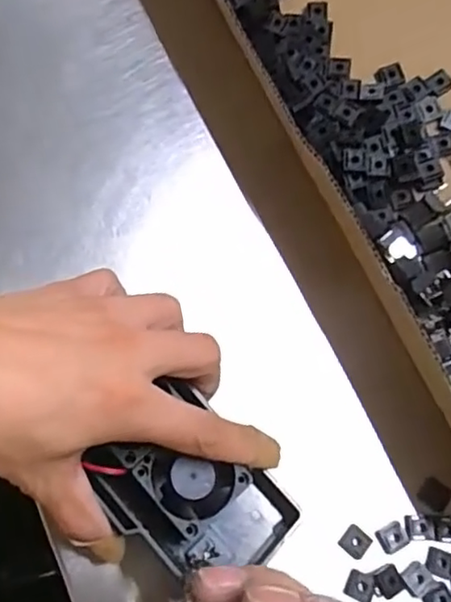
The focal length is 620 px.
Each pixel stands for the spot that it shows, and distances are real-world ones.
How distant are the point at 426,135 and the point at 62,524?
0.933 ft

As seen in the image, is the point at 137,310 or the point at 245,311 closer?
the point at 137,310

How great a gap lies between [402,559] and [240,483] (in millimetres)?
103

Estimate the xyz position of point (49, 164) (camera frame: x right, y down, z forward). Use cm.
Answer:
(-10.0, -7.8, 34.9)

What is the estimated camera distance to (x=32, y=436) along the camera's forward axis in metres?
0.229

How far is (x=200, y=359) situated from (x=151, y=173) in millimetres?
135

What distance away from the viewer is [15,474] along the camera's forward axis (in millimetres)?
239

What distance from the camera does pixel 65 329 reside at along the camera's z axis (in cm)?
25.0

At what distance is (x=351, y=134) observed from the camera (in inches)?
14.51

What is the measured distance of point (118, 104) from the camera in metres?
0.367

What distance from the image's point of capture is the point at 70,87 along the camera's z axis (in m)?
0.362

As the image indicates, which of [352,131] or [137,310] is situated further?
[352,131]

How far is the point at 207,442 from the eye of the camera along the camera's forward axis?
0.264m

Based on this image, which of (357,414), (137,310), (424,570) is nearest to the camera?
(137,310)

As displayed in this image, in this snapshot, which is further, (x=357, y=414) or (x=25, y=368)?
(x=357, y=414)

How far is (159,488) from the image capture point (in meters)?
0.270

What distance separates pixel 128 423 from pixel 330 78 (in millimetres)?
243

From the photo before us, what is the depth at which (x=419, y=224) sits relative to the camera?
35.8 cm

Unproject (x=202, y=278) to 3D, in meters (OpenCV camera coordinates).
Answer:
(-0.014, -0.013, 0.363)

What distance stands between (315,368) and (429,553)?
10.9 cm

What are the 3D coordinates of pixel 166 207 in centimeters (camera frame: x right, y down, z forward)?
(-3.5, -5.4, 36.4)

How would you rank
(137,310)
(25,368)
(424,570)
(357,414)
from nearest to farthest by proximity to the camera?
(25,368), (137,310), (424,570), (357,414)

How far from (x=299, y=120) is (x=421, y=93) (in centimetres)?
7.2
